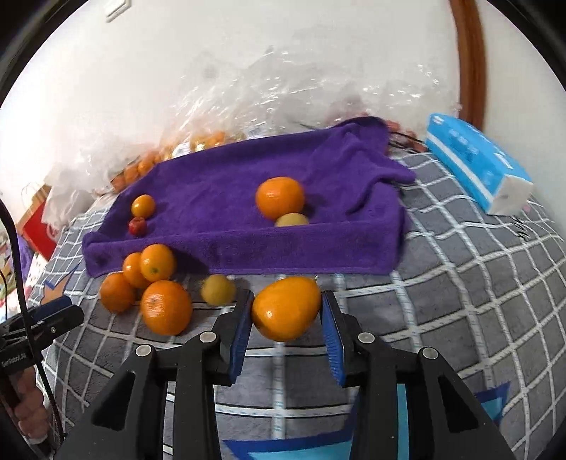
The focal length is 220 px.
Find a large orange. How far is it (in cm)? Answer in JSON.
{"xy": [280, 197], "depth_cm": 18.0}
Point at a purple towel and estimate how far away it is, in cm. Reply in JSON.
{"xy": [247, 184], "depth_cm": 26.4}
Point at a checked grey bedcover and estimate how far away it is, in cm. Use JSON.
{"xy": [460, 269], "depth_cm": 12.5}
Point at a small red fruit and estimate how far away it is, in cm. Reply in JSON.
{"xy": [137, 226], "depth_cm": 21.7}
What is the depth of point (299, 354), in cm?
11.8
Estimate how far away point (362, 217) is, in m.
0.170
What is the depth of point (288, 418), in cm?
9.0
